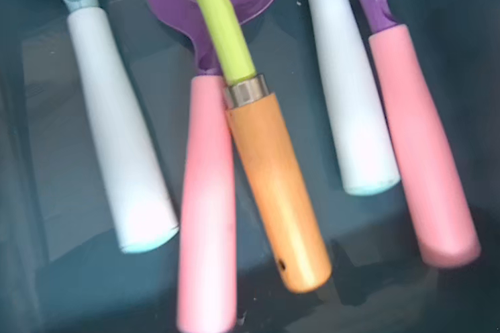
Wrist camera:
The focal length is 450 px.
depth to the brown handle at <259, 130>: 17.6 cm
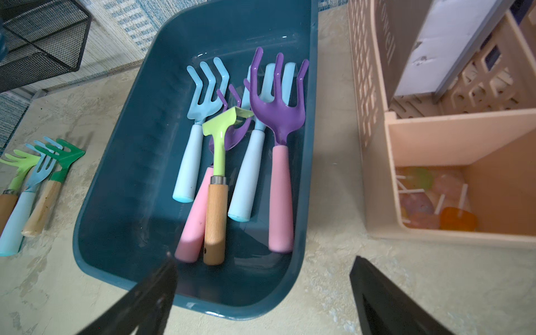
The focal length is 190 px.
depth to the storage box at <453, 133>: 12.4 cm
